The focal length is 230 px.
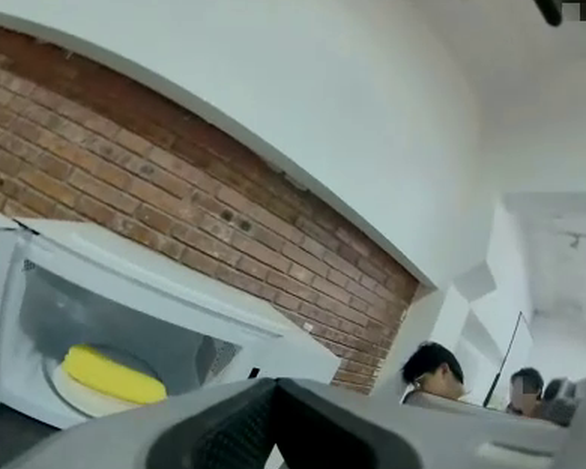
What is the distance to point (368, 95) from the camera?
0.871 m

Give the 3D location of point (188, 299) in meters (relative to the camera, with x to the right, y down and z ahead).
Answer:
(-0.120, 0.073, 0.235)

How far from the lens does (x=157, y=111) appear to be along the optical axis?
0.627 meters

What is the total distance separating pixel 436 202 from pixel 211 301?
124.1 centimetres

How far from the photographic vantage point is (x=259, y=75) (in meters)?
0.649

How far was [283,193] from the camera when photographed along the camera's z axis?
841mm

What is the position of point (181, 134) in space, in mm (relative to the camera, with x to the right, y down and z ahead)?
(-350, -331, 667)

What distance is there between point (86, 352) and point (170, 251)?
0.465 meters

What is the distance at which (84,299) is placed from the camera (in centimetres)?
36.0

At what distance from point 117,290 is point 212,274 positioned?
53.1 cm

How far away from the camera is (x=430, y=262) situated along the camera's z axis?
3.615 ft

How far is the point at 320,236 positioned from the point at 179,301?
0.741 meters

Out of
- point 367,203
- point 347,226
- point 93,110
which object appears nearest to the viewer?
point 93,110

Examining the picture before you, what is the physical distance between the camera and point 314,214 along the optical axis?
0.909m

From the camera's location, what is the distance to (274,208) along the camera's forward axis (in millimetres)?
826

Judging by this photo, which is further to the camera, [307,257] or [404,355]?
[404,355]

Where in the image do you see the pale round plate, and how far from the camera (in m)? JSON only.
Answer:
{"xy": [84, 403], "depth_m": 0.174}

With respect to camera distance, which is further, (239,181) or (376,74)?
(376,74)
